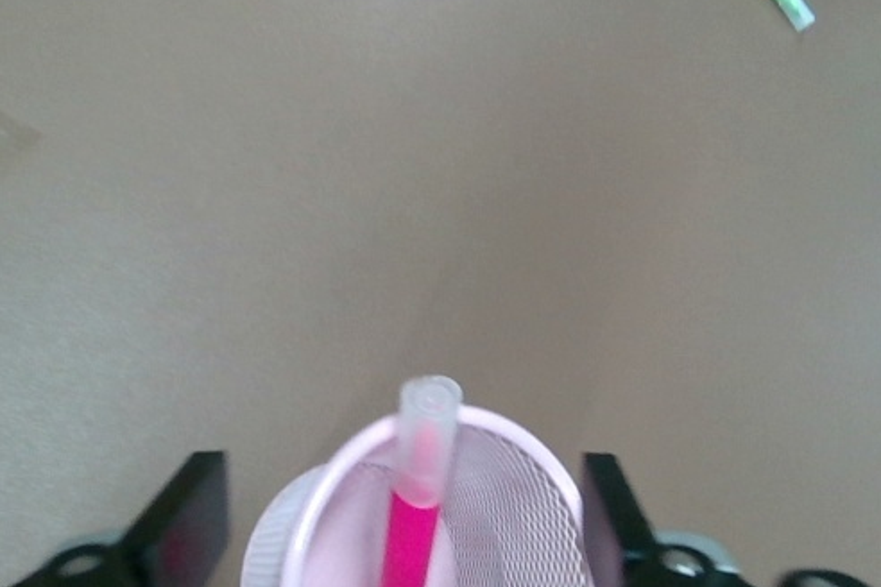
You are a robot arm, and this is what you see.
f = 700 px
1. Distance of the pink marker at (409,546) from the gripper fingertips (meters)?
~0.046 meters
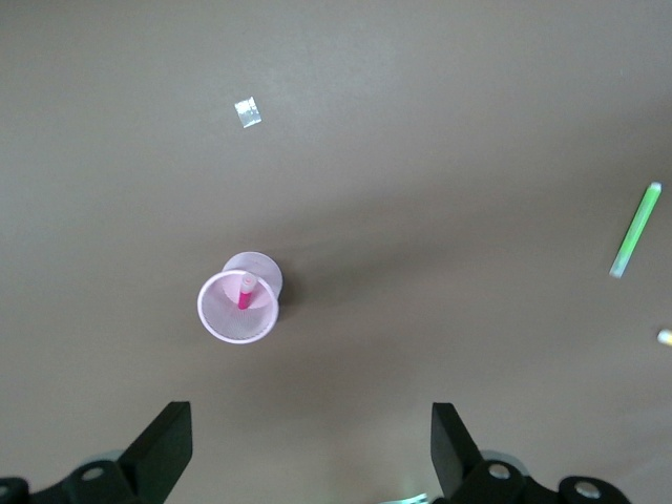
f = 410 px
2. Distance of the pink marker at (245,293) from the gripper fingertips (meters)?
~0.343 meters
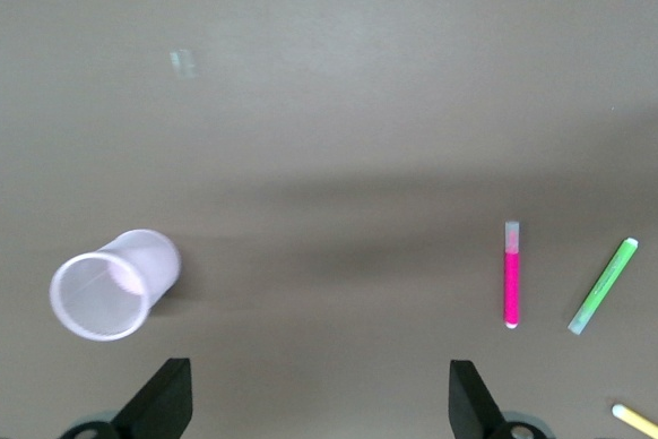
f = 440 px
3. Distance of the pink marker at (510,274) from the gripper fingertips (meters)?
~0.405 meters
